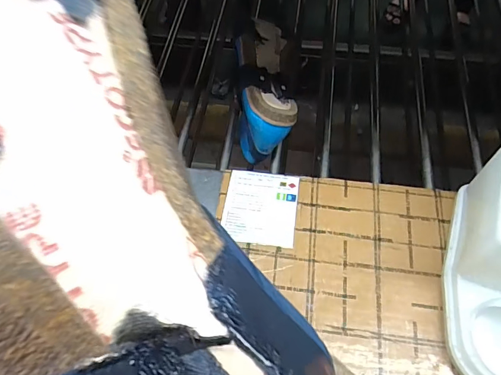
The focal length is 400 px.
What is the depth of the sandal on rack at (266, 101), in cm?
53.4
